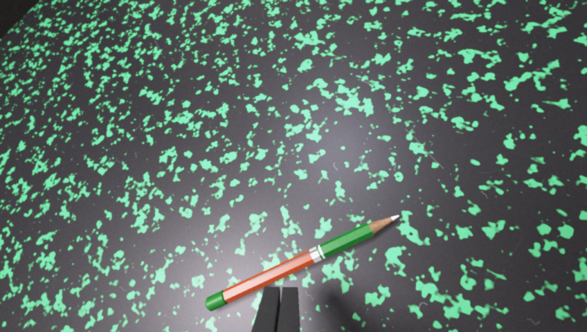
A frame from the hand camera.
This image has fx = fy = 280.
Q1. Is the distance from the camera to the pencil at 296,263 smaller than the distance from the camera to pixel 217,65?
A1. Yes

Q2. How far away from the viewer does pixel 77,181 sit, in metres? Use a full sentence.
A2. The estimated depth of pixel 77,181 from the camera is 0.214 m.

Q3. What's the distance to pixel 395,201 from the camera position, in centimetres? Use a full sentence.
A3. Pixel 395,201 is at a depth of 15.3 cm.

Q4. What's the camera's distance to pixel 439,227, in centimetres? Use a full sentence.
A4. From where the picture was taken, pixel 439,227 is about 14.3 cm away.

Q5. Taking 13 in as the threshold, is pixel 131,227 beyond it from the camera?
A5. No

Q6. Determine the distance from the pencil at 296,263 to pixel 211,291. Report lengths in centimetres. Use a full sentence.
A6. The estimated distance from pixel 211,291 to the pencil at 296,263 is 5.3 cm.

